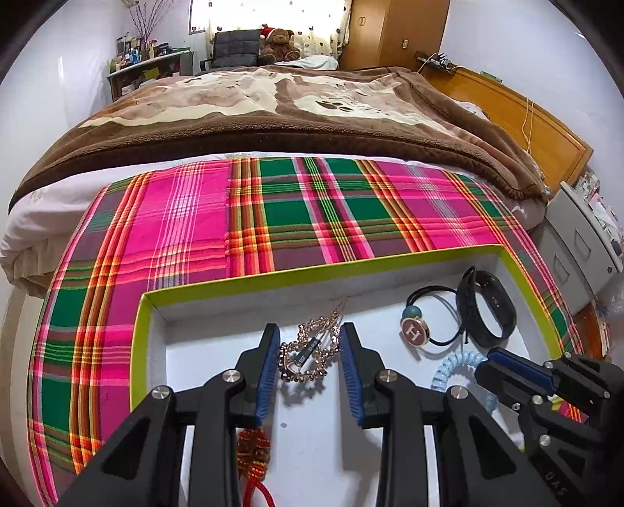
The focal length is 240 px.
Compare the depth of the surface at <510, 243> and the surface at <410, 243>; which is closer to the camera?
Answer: The surface at <410, 243>
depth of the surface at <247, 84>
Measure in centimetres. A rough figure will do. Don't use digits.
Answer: Seventy-five centimetres
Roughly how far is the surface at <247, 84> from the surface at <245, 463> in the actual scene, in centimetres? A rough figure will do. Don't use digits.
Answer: One hundred ten centimetres
